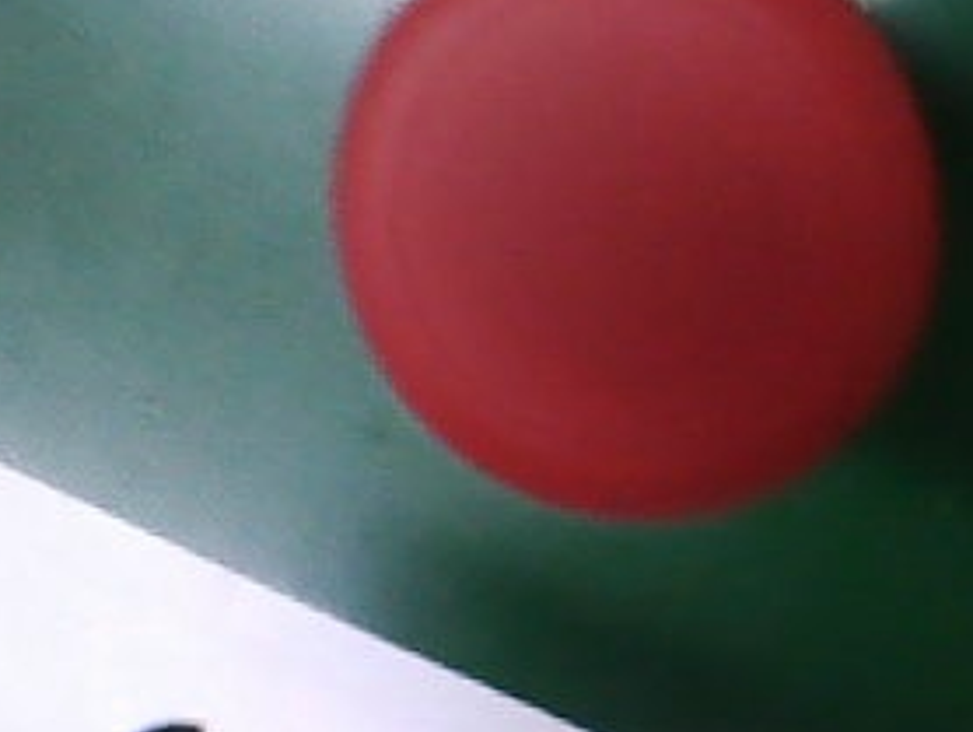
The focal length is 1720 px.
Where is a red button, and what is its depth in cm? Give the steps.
Position in the image: (638, 180)
Endpoints: (371, 344), (900, 80)
Size in pixels = √((900 - 371)² + (344 - 80)²) = 591 px
Real size ≈ 3.9 cm
Distance = focal length × real size / size in pixels = 1720 × 3.9 / 591 = 11.4 cm
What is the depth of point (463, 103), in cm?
11.1
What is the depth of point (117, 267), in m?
0.187
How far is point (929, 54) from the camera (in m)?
0.177
